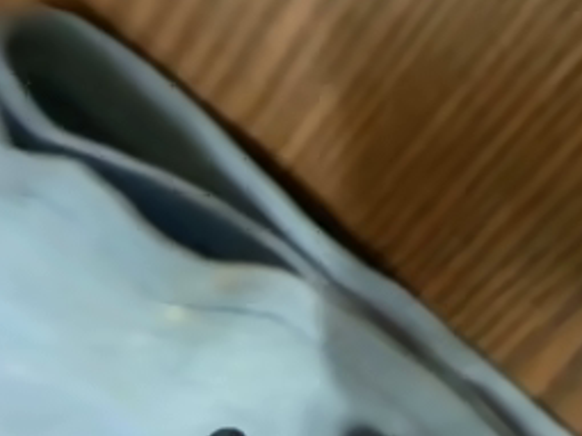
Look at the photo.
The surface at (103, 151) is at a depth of 107 mm.
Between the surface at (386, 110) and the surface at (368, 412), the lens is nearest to the surface at (386, 110).
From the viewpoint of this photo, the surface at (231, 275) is 116 mm away.
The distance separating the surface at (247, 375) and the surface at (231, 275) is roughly 23 mm.
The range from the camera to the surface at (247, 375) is 131 mm.
